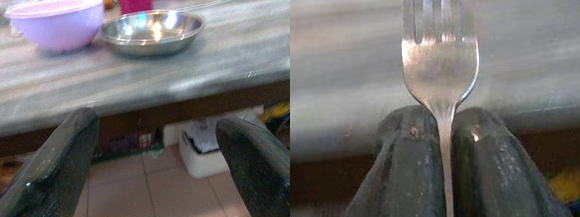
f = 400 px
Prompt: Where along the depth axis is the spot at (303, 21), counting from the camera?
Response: 31.6 centimeters

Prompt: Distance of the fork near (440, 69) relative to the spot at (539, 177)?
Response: 5.5 centimeters

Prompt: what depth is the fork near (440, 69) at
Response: 11.8 centimeters

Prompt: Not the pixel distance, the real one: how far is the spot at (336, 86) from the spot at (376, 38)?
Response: 7.3 centimeters

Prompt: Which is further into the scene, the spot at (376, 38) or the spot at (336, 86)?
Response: the spot at (376, 38)

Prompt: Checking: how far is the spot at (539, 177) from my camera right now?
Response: 7.2 centimeters

